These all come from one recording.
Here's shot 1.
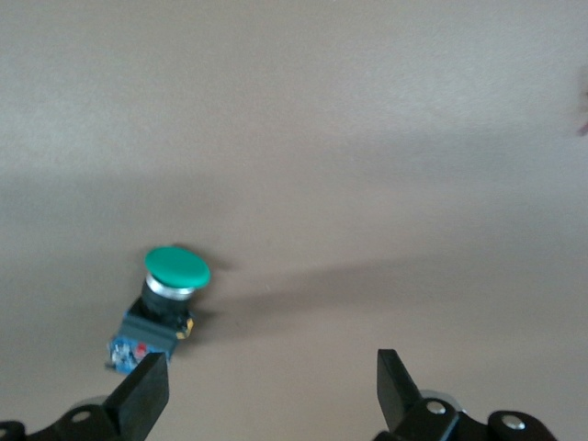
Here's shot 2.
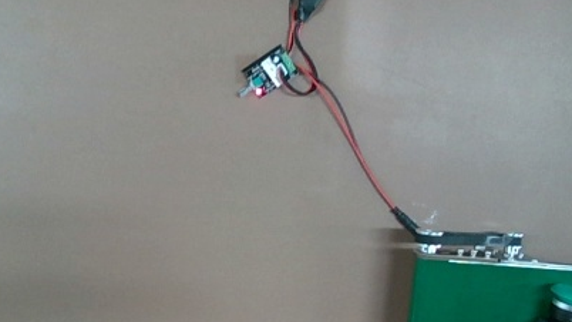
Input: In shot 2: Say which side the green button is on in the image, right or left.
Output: Right
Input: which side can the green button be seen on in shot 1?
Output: Left
